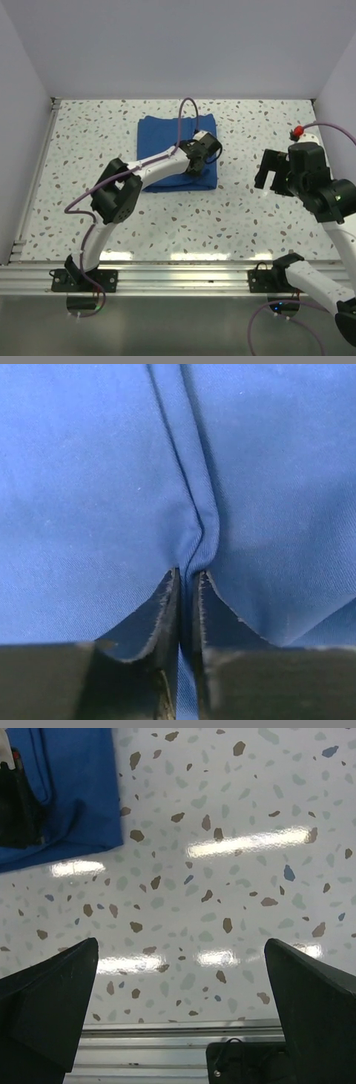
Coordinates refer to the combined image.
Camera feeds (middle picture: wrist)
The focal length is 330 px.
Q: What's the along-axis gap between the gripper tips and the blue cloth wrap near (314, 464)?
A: 1.2cm.
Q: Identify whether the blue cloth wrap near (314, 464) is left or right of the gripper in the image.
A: Right.
